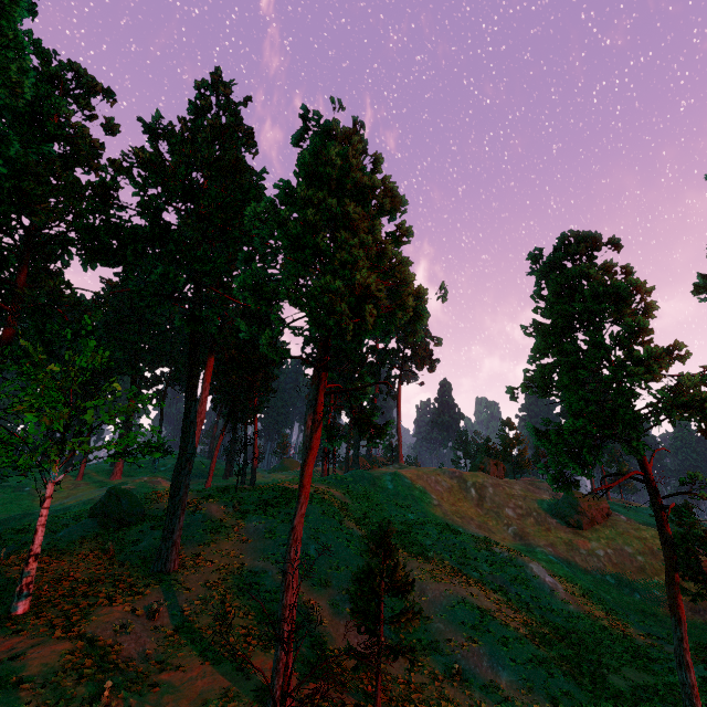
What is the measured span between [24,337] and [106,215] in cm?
2222

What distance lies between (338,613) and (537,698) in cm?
1021

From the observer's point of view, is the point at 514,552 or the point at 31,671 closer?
the point at 31,671

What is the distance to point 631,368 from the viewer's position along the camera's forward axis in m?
13.6

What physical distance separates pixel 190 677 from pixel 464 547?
80.5 ft

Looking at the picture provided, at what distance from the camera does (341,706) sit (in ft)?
40.5

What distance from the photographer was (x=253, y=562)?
65.8 ft

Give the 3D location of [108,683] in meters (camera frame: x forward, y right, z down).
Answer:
(10.36, -7.17, 9.66)

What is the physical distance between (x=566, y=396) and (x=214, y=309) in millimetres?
19639

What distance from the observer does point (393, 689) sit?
15.4 m

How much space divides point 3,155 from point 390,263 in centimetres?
2156

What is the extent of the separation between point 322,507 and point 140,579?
41.8 feet

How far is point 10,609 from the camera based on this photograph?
14.4 metres

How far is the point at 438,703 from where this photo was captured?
15.6 m

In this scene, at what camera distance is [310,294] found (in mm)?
13602

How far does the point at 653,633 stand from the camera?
83.9 feet

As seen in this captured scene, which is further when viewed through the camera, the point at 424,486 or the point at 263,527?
the point at 424,486

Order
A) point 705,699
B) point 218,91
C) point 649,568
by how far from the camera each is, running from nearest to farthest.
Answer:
point 705,699 → point 218,91 → point 649,568

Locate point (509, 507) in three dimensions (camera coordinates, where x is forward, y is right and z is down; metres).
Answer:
(41.31, 18.27, 18.01)

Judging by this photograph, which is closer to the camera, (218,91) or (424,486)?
(218,91)

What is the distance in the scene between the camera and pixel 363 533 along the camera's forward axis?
2741cm

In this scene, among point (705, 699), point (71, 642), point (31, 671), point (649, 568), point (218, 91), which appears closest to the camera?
point (31, 671)

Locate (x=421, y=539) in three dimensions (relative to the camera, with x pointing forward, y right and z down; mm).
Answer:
(30531, 5868, 16077)
